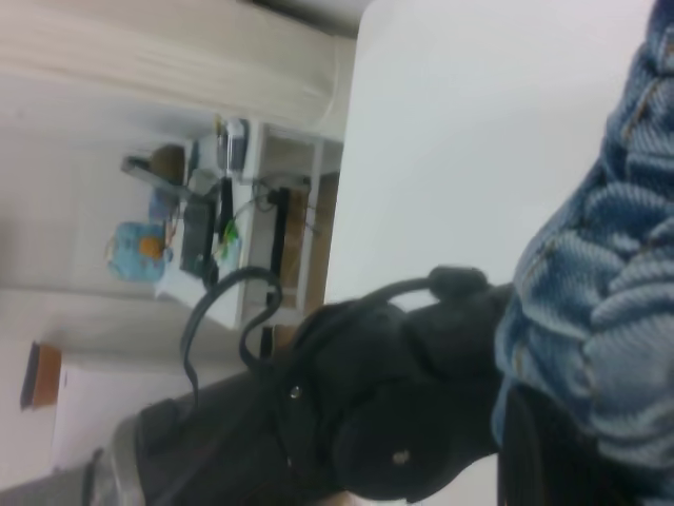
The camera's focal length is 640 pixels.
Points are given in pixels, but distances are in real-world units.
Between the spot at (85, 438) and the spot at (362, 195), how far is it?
8.1 feet
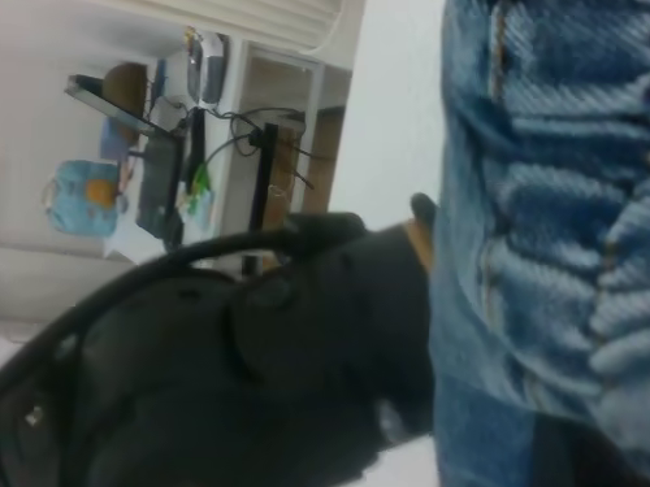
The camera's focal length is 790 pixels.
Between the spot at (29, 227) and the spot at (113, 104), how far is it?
3.2 feet
